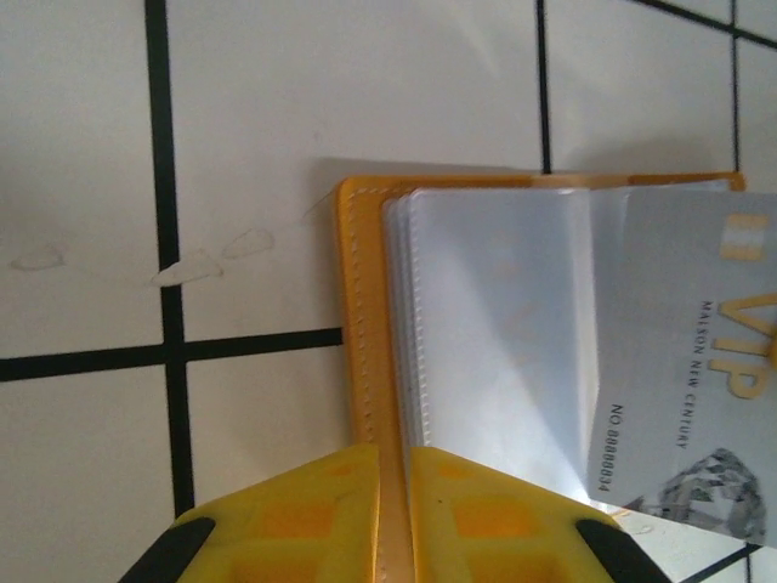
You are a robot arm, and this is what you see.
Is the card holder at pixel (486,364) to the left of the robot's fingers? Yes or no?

no

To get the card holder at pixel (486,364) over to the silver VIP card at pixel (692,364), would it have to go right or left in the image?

right

